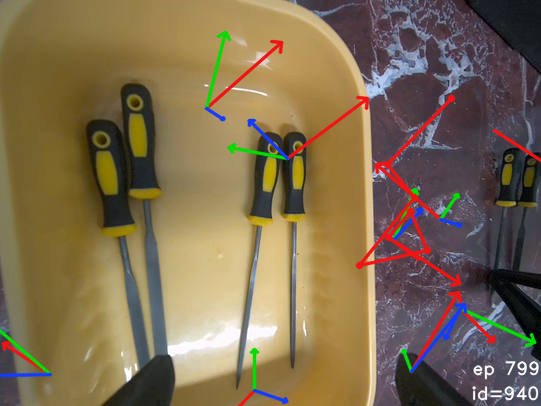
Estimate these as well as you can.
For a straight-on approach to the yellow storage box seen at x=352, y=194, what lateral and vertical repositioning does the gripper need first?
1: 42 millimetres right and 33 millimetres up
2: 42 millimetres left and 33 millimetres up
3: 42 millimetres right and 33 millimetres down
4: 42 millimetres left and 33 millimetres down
1: 42 millimetres right and 33 millimetres up
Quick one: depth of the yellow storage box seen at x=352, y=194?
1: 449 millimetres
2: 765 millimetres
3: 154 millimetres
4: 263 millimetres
3: 154 millimetres
